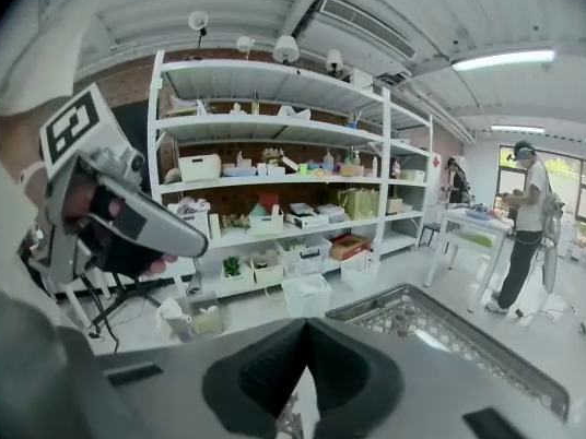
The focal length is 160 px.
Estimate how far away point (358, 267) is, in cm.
175.2
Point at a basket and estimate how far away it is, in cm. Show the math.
Position in the image: (312, 303)
Opposite edges: (286, 300), (330, 293)
Size in the image = √((330 - 286)² + (300 - 293)²) = 45 px
Real size ≈ 33.7 cm
Distance = focal length × real size / size in the image = 160 × 33.7 / 45 = 119.8 cm
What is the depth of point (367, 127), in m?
1.998
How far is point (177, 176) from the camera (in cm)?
88.3
